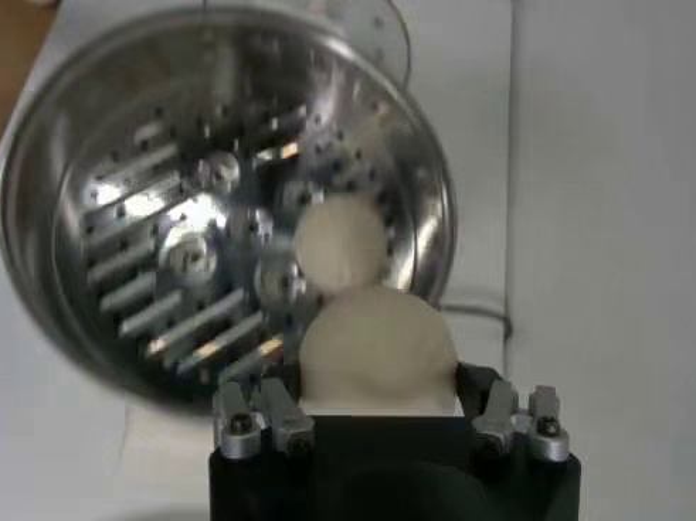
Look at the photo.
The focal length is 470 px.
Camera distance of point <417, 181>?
Roughly 0.381 m.
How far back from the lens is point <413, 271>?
Roughly 0.372 m.
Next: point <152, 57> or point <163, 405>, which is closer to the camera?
Point <163, 405>.
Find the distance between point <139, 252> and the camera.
Roughly 0.355 m.
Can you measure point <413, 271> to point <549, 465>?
Roughly 0.234 m.
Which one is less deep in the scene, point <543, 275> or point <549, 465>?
Point <549, 465>.
